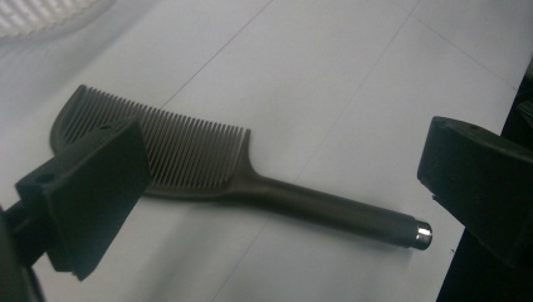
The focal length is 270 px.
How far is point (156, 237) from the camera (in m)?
0.146
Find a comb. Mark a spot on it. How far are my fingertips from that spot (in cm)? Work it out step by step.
Where the fingertips would meet: at (278, 139), depth ~ 10.8 cm
Comb: at (208, 170), depth ~ 15.5 cm
Forward = object depth - fingertip depth = 15.5 - 10.8 = 4.7 cm
Right of the fingertips ~ -3.8 cm
Down from the fingertips ~ 1.6 cm
Straight-line distance = sqrt(forward**2 + right**2 + down**2) = sqrt(4.7**2 + (-3.8)**2 + 1.6**2) = 6.3 cm
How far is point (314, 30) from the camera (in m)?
0.205
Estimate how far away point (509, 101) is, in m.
0.217
